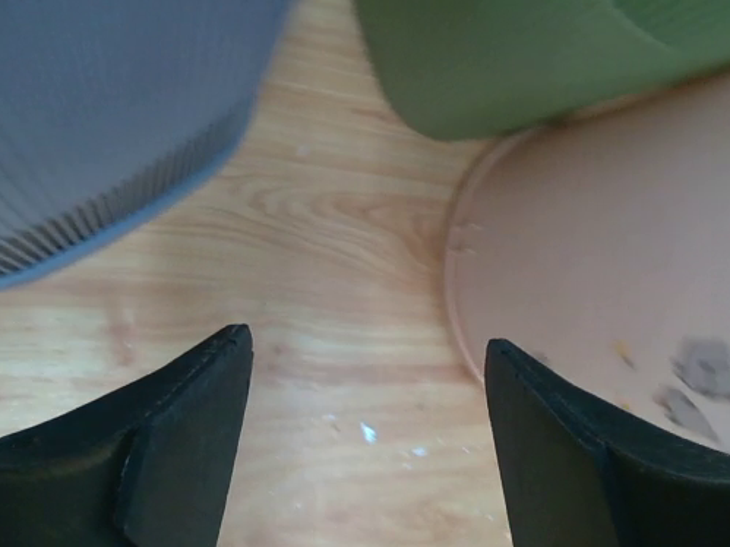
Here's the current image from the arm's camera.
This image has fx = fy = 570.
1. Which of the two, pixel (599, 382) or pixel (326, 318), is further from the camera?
Pixel (326, 318).
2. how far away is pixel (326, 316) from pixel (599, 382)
17.0 cm.
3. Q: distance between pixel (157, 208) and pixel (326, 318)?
12.5 cm.
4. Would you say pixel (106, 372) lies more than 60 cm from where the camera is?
Nope.
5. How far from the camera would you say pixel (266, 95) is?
36.9 cm.
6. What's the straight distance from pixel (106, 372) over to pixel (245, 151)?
15.6 cm.
